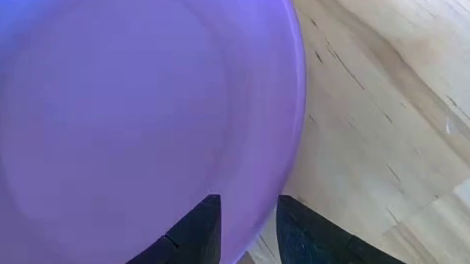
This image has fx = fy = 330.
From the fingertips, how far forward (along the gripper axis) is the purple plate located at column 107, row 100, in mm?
That'd be 66mm.
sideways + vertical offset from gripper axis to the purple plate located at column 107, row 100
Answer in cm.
It's 6.8cm left and 2.5cm up.
